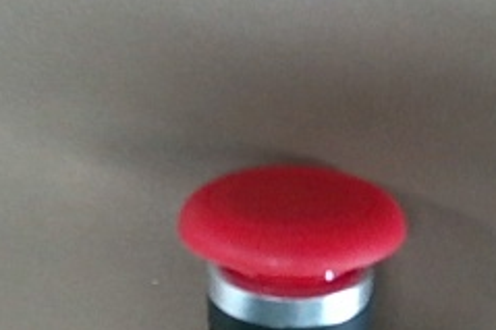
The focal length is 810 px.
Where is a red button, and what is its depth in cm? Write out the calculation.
Position in the image: (295, 229)
Opposite edges: (179, 230), (405, 230)
Apparent size = 405 - 179 = 226 px
Physical size ≈ 3.8 cm
Depth = focal length · physical size / apparent size = 810 · 3.8 / 226 = 13.6 cm
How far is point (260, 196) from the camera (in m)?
0.142
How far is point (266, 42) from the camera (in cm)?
14.9
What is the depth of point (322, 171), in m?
0.153
